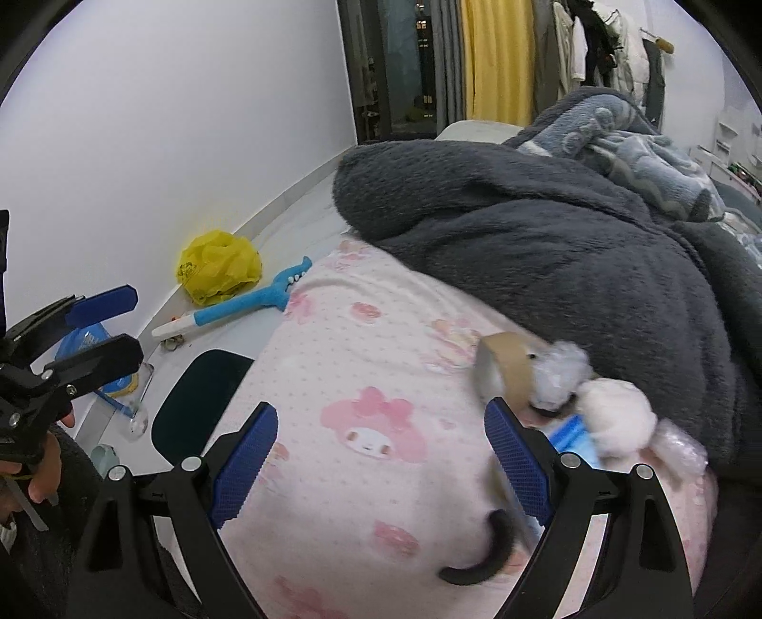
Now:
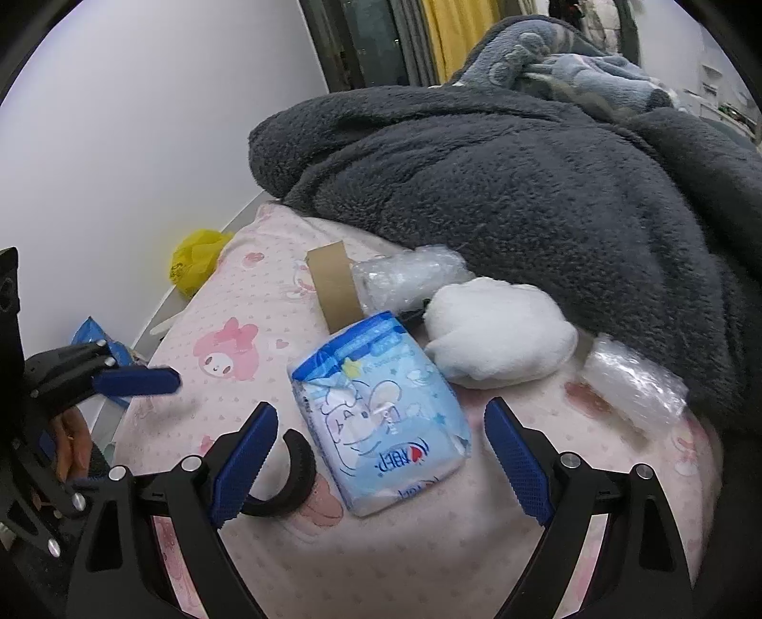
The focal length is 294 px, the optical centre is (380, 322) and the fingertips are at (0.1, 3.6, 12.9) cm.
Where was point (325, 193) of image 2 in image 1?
[451, 257]
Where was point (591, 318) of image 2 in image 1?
[659, 407]
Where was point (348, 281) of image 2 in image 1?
[528, 378]
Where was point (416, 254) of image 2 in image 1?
[563, 352]
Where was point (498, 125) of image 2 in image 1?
[610, 231]
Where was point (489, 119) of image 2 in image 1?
[599, 219]
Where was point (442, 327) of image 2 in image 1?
[602, 424]
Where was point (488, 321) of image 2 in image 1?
[626, 419]
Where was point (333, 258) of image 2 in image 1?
[513, 350]
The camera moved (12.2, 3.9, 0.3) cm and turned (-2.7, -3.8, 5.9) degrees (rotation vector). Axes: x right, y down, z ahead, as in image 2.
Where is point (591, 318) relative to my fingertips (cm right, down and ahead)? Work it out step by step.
In image 1: (659, 407)
Lens distortion: too large to triangulate
Estimated depth ≈ 12.5 cm
Right of the camera ≈ 11.1 cm
Down from the camera ≈ -0.2 cm
From the fingertips = (right, down, depth) - fingertips = (11.1, -0.2, 12.5) - (0.1, 3.6, 12.9) = (11.0, -3.8, -0.4) cm
Between the fingers? no
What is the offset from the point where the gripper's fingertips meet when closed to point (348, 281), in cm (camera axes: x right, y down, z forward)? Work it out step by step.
In image 1: (528, 378)
Lens distortion: too large to triangulate
Estimated depth ≈ 15.4 cm
Right of the camera = (x - centre x) * depth / focal length = (348 - 380) * 15.4 / 294 = -1.7 cm
Down from the camera = (y - centre y) * depth / focal length = (281 - 322) * 15.4 / 294 = -2.1 cm
From the fingertips = (right, down, depth) - fingertips = (-1.7, -2.1, 15.4) - (0.1, 3.6, 12.9) = (-1.8, -5.7, 2.5) cm
Between the fingers? no
